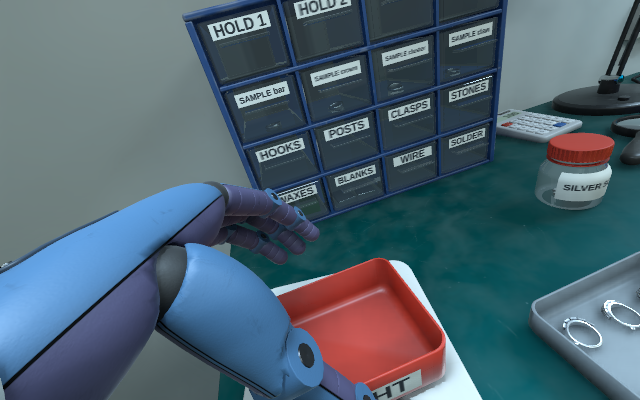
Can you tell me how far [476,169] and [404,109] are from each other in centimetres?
18.0

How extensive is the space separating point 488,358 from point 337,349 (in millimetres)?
118

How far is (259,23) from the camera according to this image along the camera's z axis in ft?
0.96

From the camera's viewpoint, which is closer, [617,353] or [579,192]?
[617,353]

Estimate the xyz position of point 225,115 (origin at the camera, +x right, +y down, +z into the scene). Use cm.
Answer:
(-11.6, -10.4, 32.5)

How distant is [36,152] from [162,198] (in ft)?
1.86

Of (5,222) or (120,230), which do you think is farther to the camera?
(5,222)

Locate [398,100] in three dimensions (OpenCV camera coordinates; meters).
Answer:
(0.110, -0.139, 0.370)

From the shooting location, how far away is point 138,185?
51.9 cm

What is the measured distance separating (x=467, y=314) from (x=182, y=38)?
0.55 metres

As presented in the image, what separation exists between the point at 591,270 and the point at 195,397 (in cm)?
102.9

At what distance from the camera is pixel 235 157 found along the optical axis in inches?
21.30

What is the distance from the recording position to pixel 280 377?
0.09 meters

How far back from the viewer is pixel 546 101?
671mm

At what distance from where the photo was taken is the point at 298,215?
0.20m

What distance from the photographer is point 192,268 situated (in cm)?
7.8

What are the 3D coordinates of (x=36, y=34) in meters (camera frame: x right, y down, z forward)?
(-0.421, -0.246, 0.393)

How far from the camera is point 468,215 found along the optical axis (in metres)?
0.35

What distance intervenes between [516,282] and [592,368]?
0.296 feet

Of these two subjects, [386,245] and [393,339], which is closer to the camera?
[393,339]

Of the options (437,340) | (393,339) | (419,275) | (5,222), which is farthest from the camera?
(5,222)

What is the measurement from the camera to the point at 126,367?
6.2cm

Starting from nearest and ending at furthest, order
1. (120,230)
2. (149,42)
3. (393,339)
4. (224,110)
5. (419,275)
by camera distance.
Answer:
(120,230), (393,339), (419,275), (224,110), (149,42)
